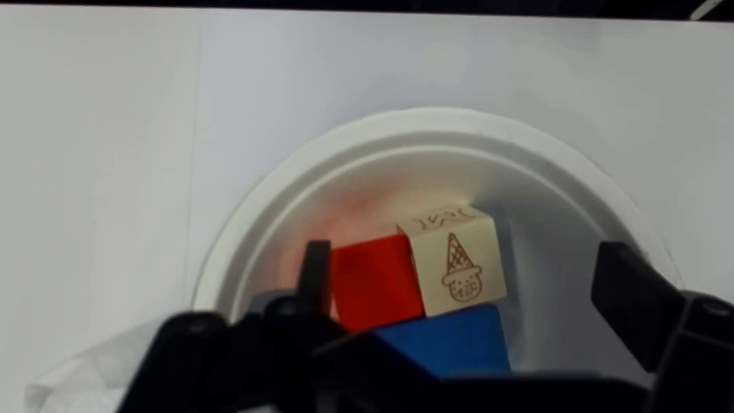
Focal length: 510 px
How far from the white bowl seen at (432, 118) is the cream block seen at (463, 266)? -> Somewhere around 54 mm.
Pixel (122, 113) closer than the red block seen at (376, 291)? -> nope
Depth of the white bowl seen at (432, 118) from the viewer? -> Looks like 173 mm.
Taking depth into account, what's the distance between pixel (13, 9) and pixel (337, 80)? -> Close to 158 mm.
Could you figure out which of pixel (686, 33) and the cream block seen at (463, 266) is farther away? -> The more distant is pixel (686, 33).
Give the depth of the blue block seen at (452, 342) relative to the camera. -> It's about 181 mm away.
